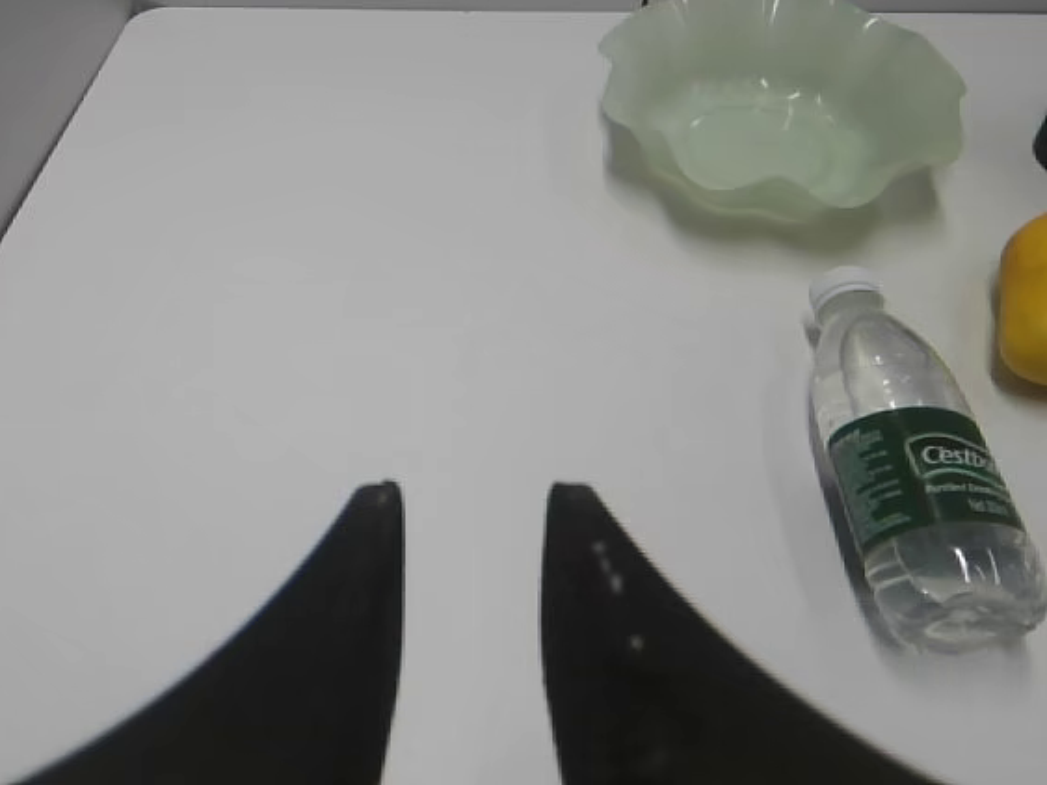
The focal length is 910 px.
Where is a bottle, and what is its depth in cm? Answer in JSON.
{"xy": [949, 557], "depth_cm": 33.0}
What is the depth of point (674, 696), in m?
0.072
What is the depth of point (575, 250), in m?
0.513
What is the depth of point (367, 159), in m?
0.574
